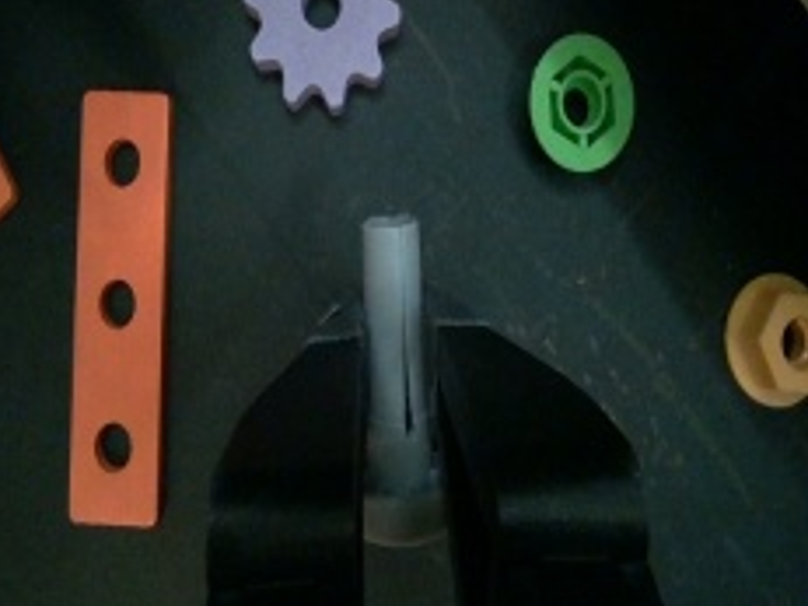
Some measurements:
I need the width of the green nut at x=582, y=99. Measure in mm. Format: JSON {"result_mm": 35}
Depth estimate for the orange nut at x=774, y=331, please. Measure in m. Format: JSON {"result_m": 0.181}
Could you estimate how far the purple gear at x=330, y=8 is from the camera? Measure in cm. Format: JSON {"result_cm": 20.5}
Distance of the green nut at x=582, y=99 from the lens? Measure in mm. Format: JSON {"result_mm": 194}
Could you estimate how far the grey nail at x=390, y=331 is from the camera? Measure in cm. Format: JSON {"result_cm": 11.9}
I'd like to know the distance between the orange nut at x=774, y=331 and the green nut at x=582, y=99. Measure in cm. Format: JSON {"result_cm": 8.5}
